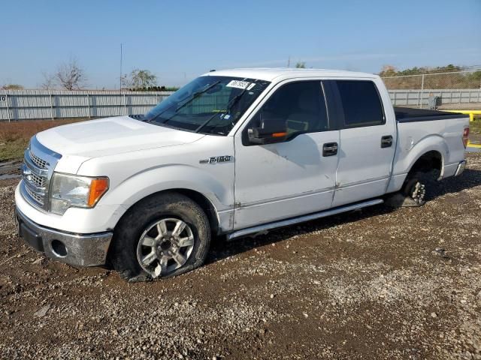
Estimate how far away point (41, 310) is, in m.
3.188
